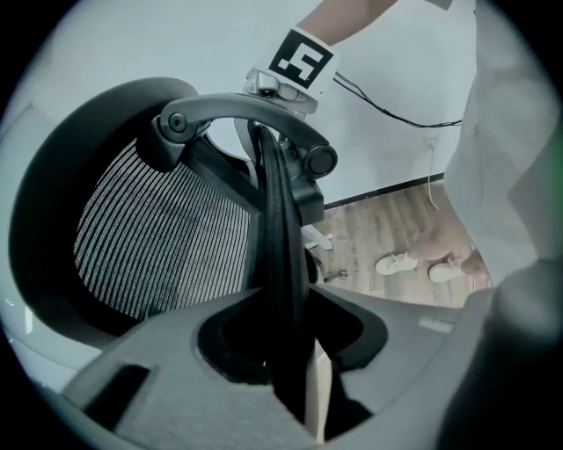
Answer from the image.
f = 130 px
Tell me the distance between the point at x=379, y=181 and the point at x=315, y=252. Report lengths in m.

0.752

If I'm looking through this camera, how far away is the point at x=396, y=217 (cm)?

79.8

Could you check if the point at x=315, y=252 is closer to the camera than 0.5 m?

no

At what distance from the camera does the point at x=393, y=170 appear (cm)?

69.8

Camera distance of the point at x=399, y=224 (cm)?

76.6

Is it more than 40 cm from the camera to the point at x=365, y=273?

yes

